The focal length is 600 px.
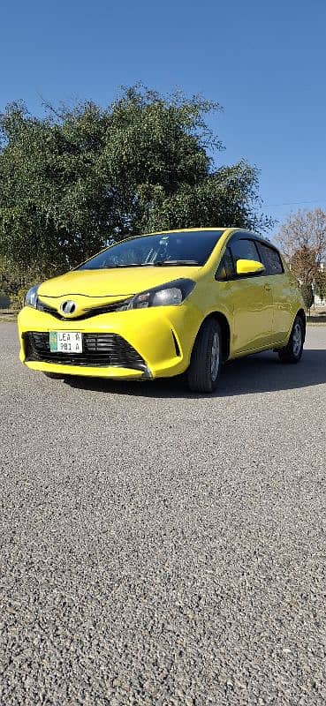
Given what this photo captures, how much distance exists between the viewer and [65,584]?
181cm

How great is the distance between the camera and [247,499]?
2551 mm

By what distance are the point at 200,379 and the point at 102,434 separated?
1.48 m

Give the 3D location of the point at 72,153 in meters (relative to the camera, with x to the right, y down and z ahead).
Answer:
(-2.88, -6.30, 18.94)

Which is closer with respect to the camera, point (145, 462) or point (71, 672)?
point (71, 672)

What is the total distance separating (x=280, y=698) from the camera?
132 centimetres

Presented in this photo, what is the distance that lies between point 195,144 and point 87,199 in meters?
3.86

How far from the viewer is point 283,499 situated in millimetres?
2566

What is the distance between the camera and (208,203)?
18.0 meters

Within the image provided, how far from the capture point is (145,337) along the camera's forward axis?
4.53m

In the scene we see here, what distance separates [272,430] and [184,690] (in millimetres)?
2579

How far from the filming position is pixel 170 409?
444cm

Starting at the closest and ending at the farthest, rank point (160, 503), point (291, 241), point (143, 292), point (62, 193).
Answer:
point (160, 503)
point (143, 292)
point (62, 193)
point (291, 241)

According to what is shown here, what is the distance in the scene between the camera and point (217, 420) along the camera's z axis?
4.05m

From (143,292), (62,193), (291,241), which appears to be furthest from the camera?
(291,241)

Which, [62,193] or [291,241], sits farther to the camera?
[291,241]

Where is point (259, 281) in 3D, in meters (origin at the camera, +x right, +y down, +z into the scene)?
(0.98, -0.73, 6.10)

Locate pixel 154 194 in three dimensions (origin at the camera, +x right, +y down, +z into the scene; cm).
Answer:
(-26, -471, 1780)

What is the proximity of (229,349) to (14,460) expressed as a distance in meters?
2.72

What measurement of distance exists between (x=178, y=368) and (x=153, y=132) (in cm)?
1466

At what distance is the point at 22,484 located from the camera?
273 cm

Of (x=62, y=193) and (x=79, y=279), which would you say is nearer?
(x=79, y=279)

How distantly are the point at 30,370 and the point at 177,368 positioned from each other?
89.1 inches
